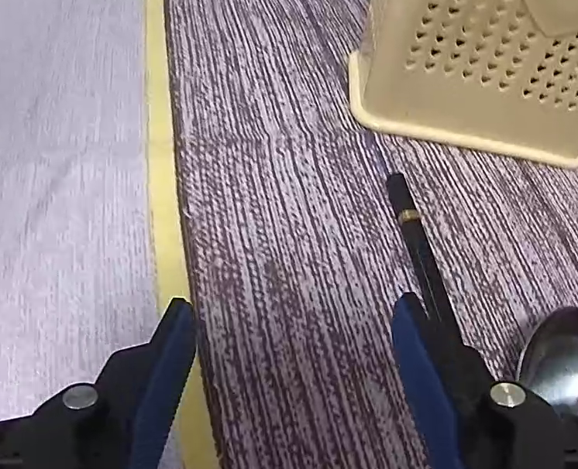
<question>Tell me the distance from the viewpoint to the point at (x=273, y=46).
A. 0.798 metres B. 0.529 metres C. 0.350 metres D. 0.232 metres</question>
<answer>D</answer>
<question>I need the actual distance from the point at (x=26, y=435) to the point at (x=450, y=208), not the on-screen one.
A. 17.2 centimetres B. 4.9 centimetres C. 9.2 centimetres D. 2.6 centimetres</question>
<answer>A</answer>
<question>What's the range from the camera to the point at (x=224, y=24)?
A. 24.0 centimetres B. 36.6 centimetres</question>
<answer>A</answer>
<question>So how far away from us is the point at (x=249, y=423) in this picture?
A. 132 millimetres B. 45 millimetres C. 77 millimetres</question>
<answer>A</answer>
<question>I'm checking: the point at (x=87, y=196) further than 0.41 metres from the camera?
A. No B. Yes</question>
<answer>A</answer>
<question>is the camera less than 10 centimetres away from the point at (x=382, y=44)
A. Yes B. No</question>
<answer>B</answer>
